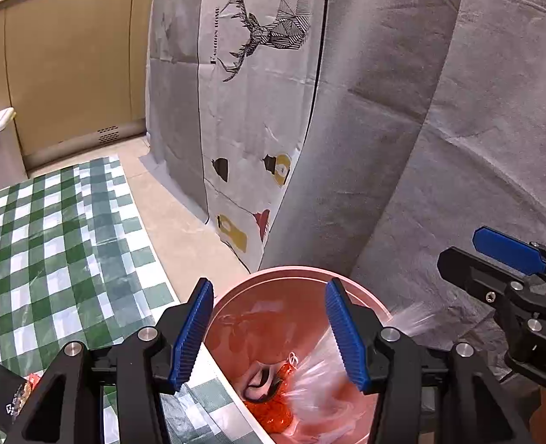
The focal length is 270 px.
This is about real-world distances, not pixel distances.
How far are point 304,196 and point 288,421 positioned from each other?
39.3 cm

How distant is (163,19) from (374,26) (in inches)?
29.41

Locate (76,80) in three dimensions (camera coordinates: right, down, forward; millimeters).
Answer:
(-787, -561, 726)

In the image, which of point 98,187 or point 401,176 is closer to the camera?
point 401,176

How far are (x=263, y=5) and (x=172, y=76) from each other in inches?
16.33

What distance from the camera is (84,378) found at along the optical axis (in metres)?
0.052

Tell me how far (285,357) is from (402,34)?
1.791 ft

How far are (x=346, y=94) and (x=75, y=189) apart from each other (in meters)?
0.416

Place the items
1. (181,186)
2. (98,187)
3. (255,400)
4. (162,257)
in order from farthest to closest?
(181,186), (162,257), (255,400), (98,187)

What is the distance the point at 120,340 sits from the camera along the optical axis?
201 millimetres

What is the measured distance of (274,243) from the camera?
44.3cm

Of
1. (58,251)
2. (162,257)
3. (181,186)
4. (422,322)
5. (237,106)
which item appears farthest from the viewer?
(181,186)

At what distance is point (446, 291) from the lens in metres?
0.263

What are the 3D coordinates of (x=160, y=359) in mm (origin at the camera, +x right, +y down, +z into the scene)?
(-33, 41, 67)

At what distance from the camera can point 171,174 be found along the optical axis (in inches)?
35.04

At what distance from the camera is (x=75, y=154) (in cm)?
92.7

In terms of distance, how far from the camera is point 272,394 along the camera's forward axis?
16.11 inches

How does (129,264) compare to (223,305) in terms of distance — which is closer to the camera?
(129,264)

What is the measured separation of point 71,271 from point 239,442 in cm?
25.2

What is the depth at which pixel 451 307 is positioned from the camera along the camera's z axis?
10.15 inches

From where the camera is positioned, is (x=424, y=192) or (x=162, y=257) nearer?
(x=424, y=192)

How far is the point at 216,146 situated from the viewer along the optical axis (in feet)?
1.869

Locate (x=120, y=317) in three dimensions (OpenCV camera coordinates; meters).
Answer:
(-0.150, 0.095, 0.217)
